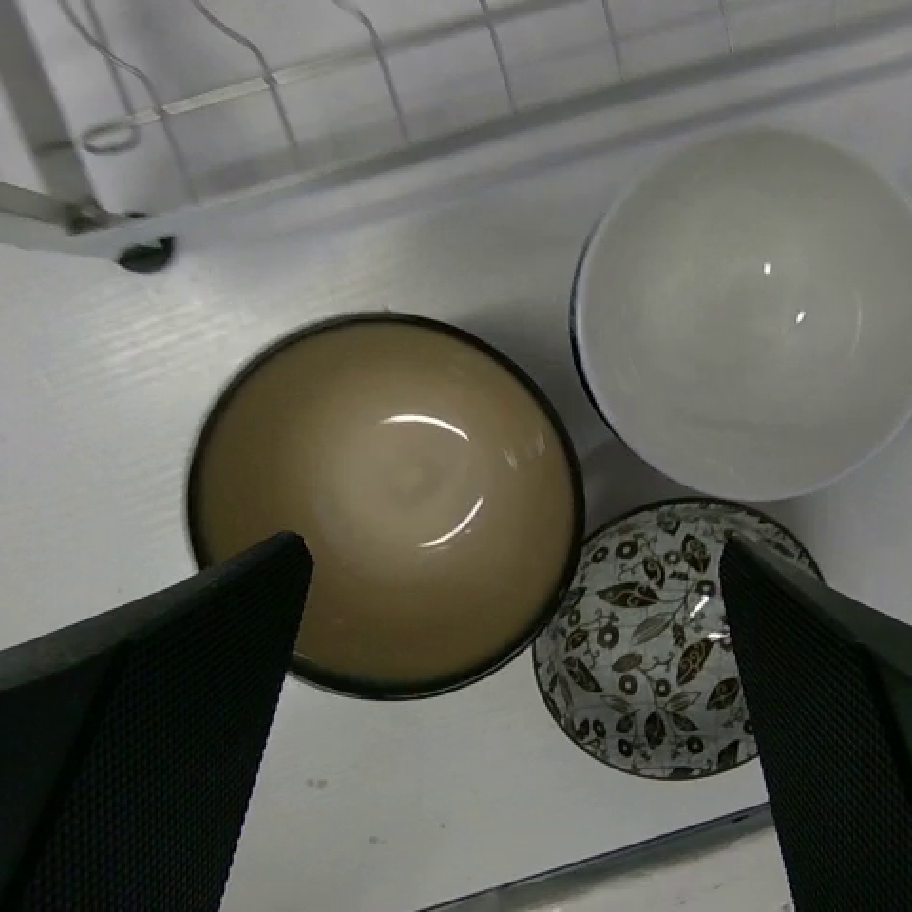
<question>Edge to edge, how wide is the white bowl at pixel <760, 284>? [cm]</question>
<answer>Probably around 11.5 centimeters.</answer>
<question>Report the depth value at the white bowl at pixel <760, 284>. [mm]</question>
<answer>It's about 276 millimeters away.</answer>
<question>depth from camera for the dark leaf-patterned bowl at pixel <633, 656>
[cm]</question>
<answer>33.6 centimeters or so.</answer>
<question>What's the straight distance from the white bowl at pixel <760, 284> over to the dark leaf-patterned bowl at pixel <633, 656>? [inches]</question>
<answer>approx 6.7 inches</answer>
